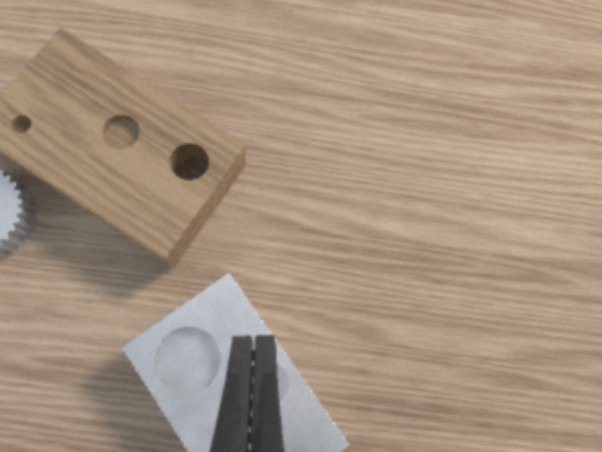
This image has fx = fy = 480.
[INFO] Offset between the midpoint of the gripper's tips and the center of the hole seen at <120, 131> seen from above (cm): 13
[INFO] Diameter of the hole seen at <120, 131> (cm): 2
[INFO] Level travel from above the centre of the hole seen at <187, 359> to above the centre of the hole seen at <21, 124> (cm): 15
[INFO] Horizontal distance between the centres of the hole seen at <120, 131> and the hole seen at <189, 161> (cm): 4
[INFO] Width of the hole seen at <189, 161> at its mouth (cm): 2
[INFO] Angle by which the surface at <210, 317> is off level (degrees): 0
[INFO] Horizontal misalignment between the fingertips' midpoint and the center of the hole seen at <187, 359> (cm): 3
